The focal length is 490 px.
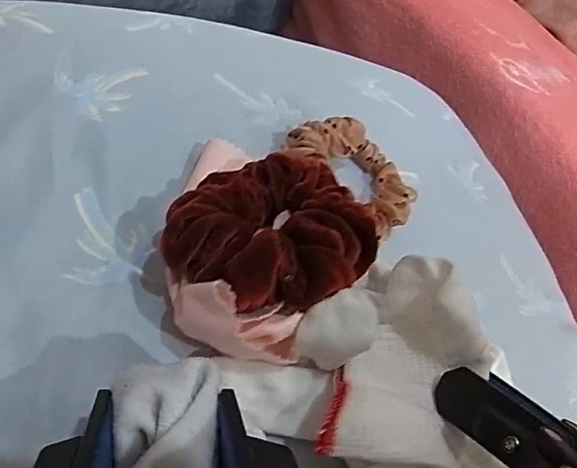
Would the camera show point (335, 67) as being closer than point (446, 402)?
No

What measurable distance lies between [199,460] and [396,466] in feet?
0.250

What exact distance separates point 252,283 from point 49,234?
0.258ft

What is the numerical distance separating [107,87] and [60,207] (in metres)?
0.082

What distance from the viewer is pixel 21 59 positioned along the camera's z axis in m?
0.213

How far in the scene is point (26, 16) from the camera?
0.239 m

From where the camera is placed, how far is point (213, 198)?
17.2 cm

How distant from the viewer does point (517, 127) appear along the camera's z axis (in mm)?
445

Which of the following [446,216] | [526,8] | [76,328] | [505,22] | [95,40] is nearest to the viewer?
[76,328]

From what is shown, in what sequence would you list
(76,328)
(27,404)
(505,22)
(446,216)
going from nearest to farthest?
(27,404)
(76,328)
(446,216)
(505,22)

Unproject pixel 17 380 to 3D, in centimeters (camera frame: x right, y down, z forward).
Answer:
(-8.1, 4.5, 12.8)

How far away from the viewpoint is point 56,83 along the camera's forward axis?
0.696 ft

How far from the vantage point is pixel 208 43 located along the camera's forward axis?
29.2cm

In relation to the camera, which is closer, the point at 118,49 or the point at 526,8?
the point at 118,49

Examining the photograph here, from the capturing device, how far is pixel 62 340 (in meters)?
0.143

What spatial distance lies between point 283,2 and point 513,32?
13.42 inches

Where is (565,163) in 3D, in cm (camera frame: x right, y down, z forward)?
(27.5, -7.3, 42.2)

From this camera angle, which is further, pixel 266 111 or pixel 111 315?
pixel 266 111

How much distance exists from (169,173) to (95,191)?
36 mm

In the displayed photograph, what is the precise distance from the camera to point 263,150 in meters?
0.246

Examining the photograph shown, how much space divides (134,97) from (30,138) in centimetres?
6.1

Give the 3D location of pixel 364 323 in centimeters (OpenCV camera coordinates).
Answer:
(2.4, 2.8, 15.2)

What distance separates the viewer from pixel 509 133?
452mm
